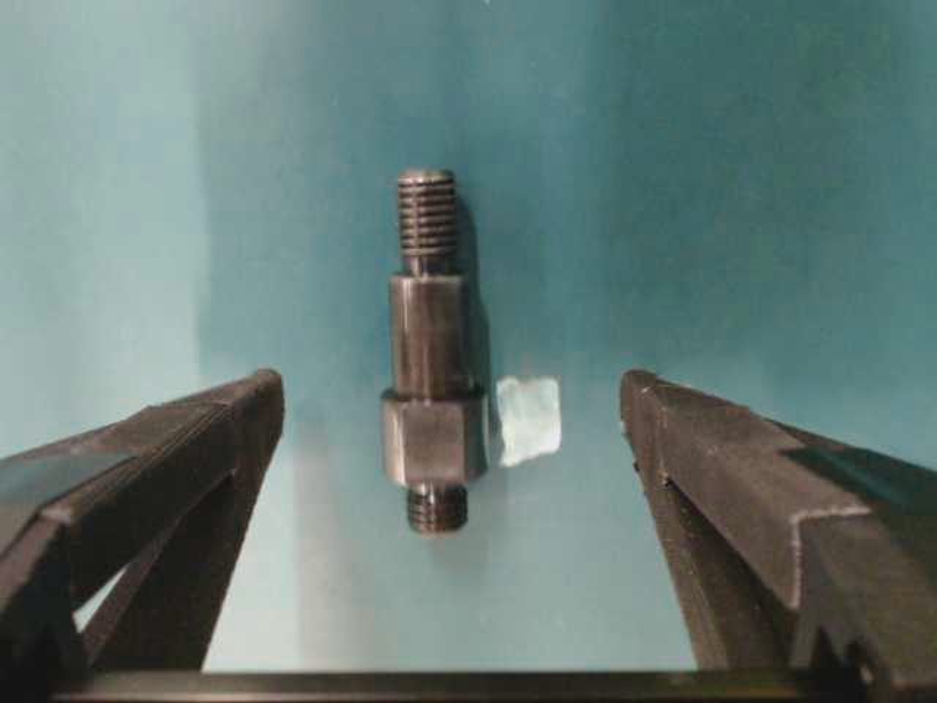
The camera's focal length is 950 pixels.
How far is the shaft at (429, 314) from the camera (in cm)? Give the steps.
True size ≈ 6.5 cm
Edges: (424, 171), (439, 532)
Apparent size = √((439 − 424)² + (532 − 171)²) = 361 px
Depth = focal length × true size / apparent size = 950 × 6.5 / 361 = 17.1 cm
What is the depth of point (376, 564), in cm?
18.8
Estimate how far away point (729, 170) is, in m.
0.168
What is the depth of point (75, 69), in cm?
16.3
